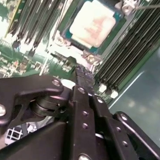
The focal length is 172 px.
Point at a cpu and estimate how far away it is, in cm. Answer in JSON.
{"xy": [95, 25], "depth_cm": 19.6}
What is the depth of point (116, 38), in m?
0.21
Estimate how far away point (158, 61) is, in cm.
21.2
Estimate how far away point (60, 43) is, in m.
0.21
